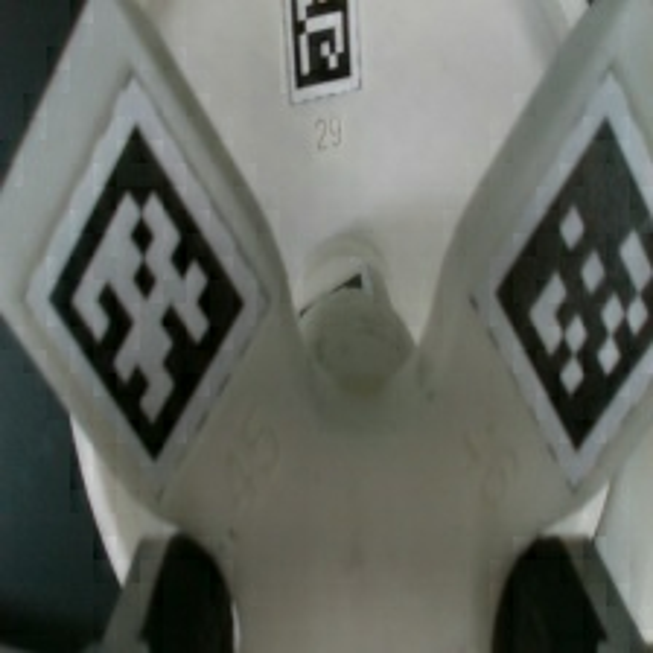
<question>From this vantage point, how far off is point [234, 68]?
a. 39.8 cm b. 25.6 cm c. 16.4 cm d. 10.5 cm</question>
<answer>c</answer>
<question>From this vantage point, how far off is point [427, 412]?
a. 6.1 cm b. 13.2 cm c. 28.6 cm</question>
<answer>a</answer>
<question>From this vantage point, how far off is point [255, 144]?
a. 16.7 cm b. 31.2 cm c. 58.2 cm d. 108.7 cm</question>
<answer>a</answer>
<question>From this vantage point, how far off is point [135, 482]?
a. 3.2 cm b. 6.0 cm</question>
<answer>b</answer>
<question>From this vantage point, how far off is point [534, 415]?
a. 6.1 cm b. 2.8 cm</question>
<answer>a</answer>
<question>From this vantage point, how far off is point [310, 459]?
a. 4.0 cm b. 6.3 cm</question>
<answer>b</answer>
